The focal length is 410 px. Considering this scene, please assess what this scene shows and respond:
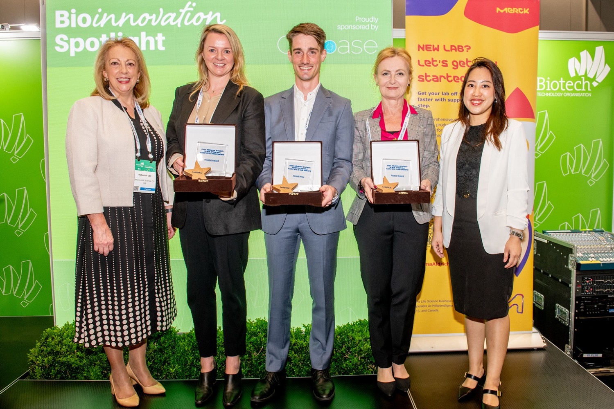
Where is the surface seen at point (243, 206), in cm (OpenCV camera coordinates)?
(-35, 1, 221)

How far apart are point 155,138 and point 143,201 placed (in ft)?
1.20

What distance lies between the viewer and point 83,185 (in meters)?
2.06

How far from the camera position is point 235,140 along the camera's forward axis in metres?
2.11

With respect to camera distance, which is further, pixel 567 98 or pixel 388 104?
pixel 567 98

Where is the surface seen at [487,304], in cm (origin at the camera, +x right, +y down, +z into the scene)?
(98, 54, 221)

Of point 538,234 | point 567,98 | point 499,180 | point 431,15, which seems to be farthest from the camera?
point 567,98

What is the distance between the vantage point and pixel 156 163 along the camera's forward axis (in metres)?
2.28

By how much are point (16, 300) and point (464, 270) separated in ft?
14.3

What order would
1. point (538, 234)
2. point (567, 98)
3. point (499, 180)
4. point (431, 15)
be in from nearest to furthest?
point (499, 180)
point (431, 15)
point (538, 234)
point (567, 98)

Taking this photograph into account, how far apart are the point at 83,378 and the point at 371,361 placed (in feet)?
6.38

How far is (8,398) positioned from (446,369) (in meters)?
2.84

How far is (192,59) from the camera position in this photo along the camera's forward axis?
2.91 meters

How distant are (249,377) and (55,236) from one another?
1.72 m

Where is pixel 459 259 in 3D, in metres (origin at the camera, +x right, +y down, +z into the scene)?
(0.86, 0.31, 2.27)

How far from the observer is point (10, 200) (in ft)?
13.4

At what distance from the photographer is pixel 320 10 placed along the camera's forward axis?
9.35 ft

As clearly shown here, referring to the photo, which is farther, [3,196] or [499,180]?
[3,196]

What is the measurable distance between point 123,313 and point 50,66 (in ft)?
6.21

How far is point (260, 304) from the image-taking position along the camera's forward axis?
10.1 ft

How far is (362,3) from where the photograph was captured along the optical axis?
2836mm

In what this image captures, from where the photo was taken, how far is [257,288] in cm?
304

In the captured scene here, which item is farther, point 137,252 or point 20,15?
point 20,15
